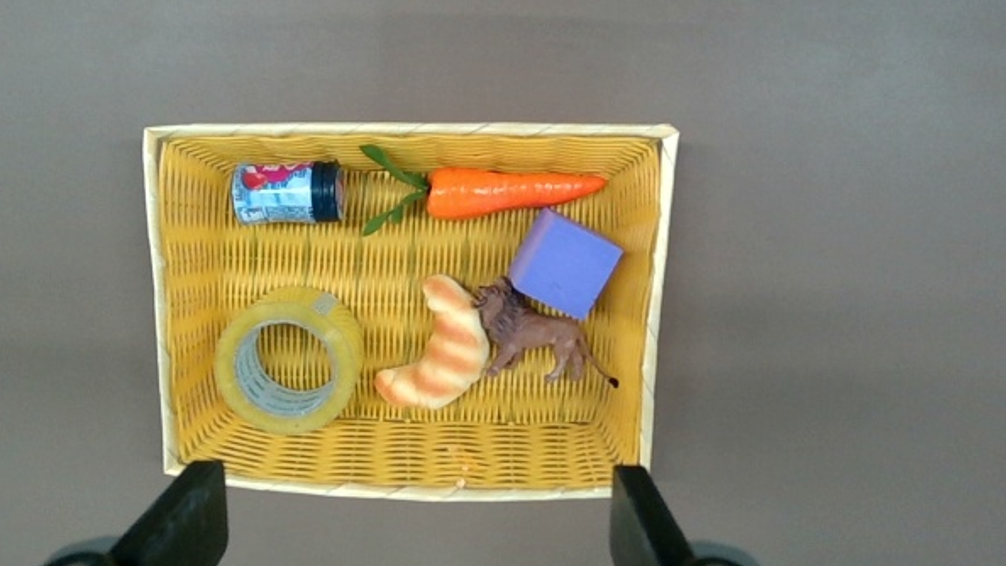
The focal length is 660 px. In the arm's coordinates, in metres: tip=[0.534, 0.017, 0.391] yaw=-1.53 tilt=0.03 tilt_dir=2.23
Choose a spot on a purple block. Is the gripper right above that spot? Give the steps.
Purple block: pixel (563, 265)
Where the gripper would land: (461, 252)
Error right in the image ≈ 0.077 m
Error up in the image ≈ -0.002 m
Image right, in the arm's axes = (cos(yaw), sin(yaw)) = (cos(-1.53), sin(-1.53)) = (0.041, -0.999)
Image up, in the arm's axes = (-sin(yaw), cos(yaw)) = (0.999, 0.041)
Move = error right × image right + error up × image up = 0.077 × (0.041, -0.999) + (-0.002) × (0.999, 0.041) = (0.001, -0.077) m
New position = tip + move = (0.534, 0.017) + (0.001, -0.077) = (0.535, -0.060) m
Distance to move = √(0.001² + (-0.077)²) = 0.077 m
Lined up (within 0.02 m)? 0.077 ≥ 0.02, so no
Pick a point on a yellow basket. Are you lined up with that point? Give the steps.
Yellow basket: pixel (522, 438)
Where the gripper would land: (461, 252)
Error right in the image ≈ 0.050 m
Error up in the image ≈ -0.156 m
Image right, in the arm's axes = (cos(yaw), sin(yaw)) = (cos(-1.53), sin(-1.53)) = (0.041, -0.999)
Image up, in the arm's axes = (-sin(yaw), cos(yaw)) = (0.999, 0.041)
Move = error right × image right + error up × image up = 0.050 × (0.041, -0.999) + (-0.156) × (0.999, 0.041) = (-0.154, -0.056) m
New position = tip + move = (0.534, 0.017) + (-0.154, -0.056) = (0.380, -0.039) m
Distance to move = √((-0.154)² + (-0.056)²) = 0.164 m
Lined up (within 0.02 m)? 0.164 ≥ 0.02, so no
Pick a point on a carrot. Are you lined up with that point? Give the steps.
Carrot: pixel (454, 192)
Where the gripper would land: (461, 252)
Error right in the image ≈ -0.003 m
Error up in the image ≈ 0.052 m
Image right, in the arm's axes = (cos(yaw), sin(yaw)) = (cos(-1.53), sin(-1.53)) = (0.041, -0.999)
Image up, in the arm's axes = (-sin(yaw), cos(yaw)) = (0.999, 0.041)
Move = error right × image right + error up × image up = -0.003 × (0.041, -0.999) + 0.052 × (0.999, 0.041) = (0.052, 0.005) m
New position = tip + move = (0.534, 0.017) + (0.052, 0.005) = (0.586, 0.022) m
Distance to move = √(0.052² + 0.005²) = 0.052 m
Lined up (within 0.02 m)? 0.052 ≥ 0.02, so no
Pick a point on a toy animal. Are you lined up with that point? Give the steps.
Toy animal: pixel (515, 324)
Where the gripper would land: (461, 252)
Error right in the image ≈ 0.044 m
Error up in the image ≈ -0.055 m
Image right, in the arm's axes = (cos(yaw), sin(yaw)) = (cos(-1.53), sin(-1.53)) = (0.041, -0.999)
Image up, in the arm's axes = (-sin(yaw), cos(yaw)) = (0.999, 0.041)
Move = error right × image right + error up × image up = 0.044 × (0.041, -0.999) + (-0.055) × (0.999, 0.041) = (-0.053, -0.046) m
New position = tip + move = (0.534, 0.017) + (-0.053, -0.046) = (0.481, -0.029) m
Distance to move = √((-0.053)² + (-0.046)²) = 0.070 m
Lined up (within 0.02 m)? 0.070 ≥ 0.02, so no
